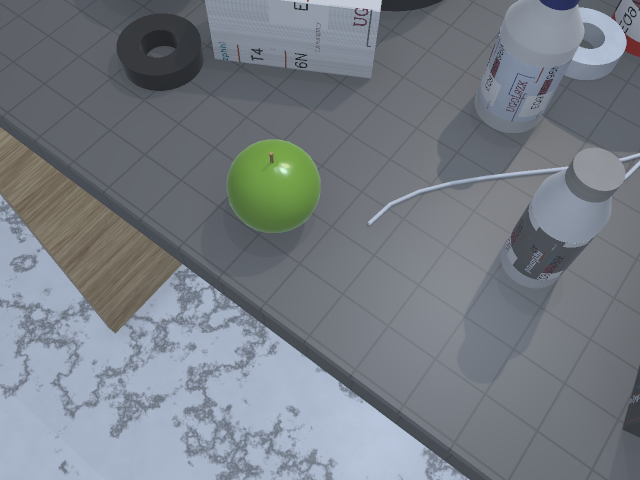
Query: Estimate the camera's range to the bottle at (562, 218). Report lengths in centimetres.
Result: The bottle at (562, 218) sits about 38.4 centimetres away.
Query: At what distance from the camera does the surface at (530, 256) appear? Report lengths in centimetres.
Result: Looks like 42.9 centimetres.
Query: Please tell me whether the surface at (541, 264) or the surface at (178, 457) is farther from the camera.
Result: The surface at (178, 457) is further.
Query: Let me know the depth of the surface at (484, 1). Report lengths in centimetres.
Result: I'd estimate 59.8 centimetres.
Query: Let me know whether the surface at (612, 473) is farther from the camera than 100 centimetres. Reply YES or NO.
Result: NO.
Query: Say the depth of the surface at (550, 192). Report lengths in centimetres.
Result: Roughly 38.8 centimetres from the viewpoint.
Query: How far back from the lens is the surface at (234, 45)? Report lengths in centimetres.
Result: That's 53.7 centimetres.
